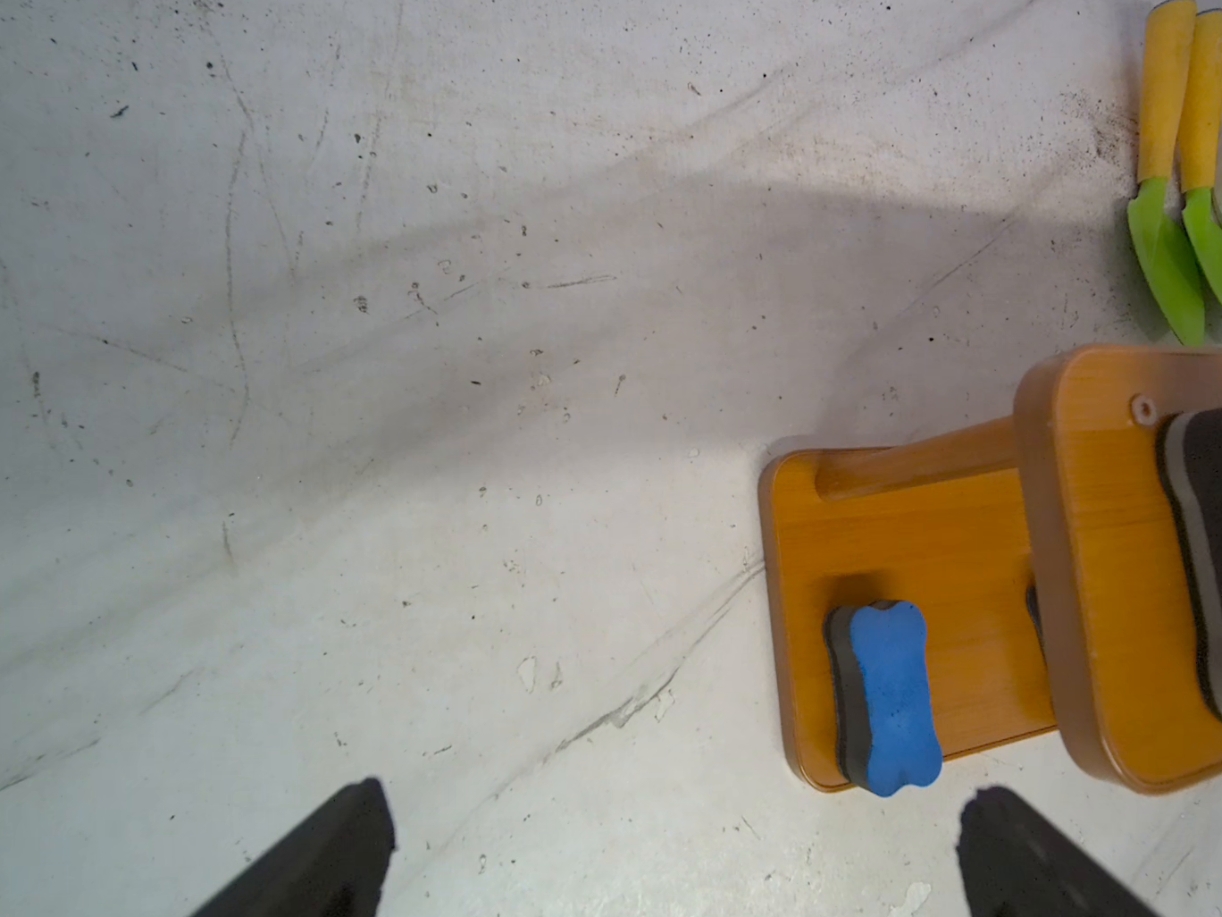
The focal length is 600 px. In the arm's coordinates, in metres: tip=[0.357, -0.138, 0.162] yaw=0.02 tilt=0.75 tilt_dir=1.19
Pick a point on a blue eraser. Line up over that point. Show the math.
Blue eraser: pixel (891, 749)
Spot straight below the gripper: (554, 701)
Error right in the picture ≈ 0.130 m
Error up in the picture ≈ -0.020 m
Picture right, in the arm's axes = (cos(yaw), sin(yaw)) = (cos(0.02), sin(0.02)) = (1.000, 0.020)
Picture up, in the arm's axes = (-sin(yaw), cos(yaw)) = (-0.020, 1.000)
Move = error right * picture right + error up * picture up = 0.130 * (1.000, 0.020) + (-0.020) * (-0.020, 1.000) = (0.130, -0.017) m
New position = tip + move = (0.357, -0.138) + (0.130, -0.017) = (0.487, -0.155) m
Distance to move = sqrt(0.130^2 + (-0.017)^2) = 0.131 m
Lined up before the move (within 0.02 m)? 0.131 >= 0.02, so no
